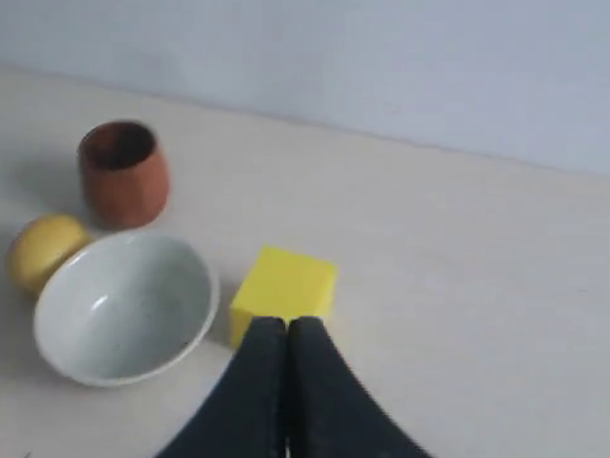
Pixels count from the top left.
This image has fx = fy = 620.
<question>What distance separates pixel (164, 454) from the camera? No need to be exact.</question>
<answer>Close to 3 in.</answer>
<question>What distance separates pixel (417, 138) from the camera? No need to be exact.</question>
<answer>Close to 25 in.</answer>
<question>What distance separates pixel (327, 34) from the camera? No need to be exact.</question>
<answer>Close to 22 in.</answer>
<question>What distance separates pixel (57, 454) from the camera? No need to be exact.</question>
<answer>Close to 17 in.</answer>
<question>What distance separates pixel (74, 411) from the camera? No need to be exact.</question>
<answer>Close to 17 in.</answer>
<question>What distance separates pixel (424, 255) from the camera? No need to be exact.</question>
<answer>Close to 22 in.</answer>
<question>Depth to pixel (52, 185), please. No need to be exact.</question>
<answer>It's about 23 in away.</answer>
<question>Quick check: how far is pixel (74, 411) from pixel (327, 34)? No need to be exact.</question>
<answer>Roughly 15 in in a straight line.</answer>
